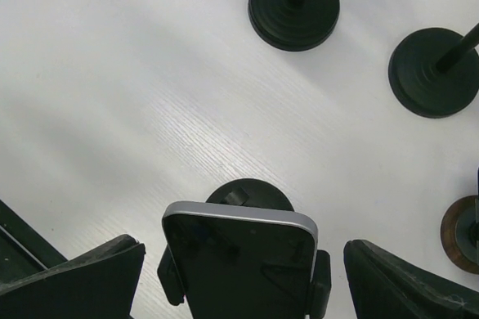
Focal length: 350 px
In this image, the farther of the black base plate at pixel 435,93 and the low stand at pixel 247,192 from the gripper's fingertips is the black base plate.
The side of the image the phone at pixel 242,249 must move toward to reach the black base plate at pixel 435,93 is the right.
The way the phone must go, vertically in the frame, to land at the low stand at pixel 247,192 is up.
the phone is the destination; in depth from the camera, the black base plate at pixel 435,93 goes closer
